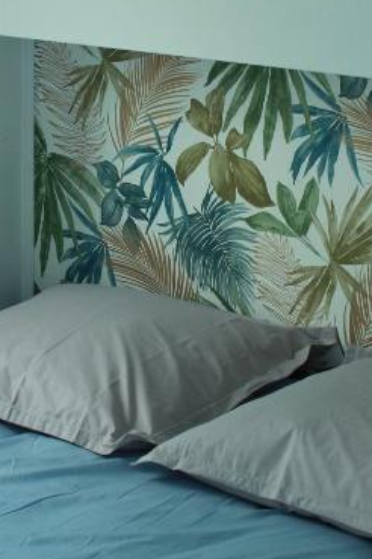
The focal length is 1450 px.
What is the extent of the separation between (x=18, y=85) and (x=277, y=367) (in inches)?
37.7

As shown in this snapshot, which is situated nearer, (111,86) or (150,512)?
(150,512)

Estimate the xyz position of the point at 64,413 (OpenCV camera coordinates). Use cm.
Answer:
(-23, 25, 270)

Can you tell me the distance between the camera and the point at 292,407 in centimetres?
252

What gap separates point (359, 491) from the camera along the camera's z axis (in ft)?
7.72

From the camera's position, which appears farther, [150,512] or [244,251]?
[244,251]

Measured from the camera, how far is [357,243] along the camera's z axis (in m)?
2.92

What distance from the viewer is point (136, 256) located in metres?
3.26

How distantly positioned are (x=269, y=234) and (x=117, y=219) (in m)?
0.41

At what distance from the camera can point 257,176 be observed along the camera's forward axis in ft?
9.93

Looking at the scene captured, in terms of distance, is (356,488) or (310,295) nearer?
(356,488)

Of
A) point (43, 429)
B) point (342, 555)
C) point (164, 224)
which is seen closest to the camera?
point (342, 555)

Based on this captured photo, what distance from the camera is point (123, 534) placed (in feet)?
7.76

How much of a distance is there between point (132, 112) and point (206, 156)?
0.21 meters

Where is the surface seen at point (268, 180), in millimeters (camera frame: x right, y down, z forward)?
(172, -207, 3012)

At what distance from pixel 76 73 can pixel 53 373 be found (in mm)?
805

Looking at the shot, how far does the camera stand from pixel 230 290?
3125 mm

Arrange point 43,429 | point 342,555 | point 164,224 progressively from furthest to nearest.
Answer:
1. point 164,224
2. point 43,429
3. point 342,555

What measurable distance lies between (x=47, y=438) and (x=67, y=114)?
885 mm

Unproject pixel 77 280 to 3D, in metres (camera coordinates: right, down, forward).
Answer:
(-0.25, 0.00, 3.37)

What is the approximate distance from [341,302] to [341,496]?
2.25 ft

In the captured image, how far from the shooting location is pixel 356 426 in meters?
2.46

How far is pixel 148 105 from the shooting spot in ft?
10.3
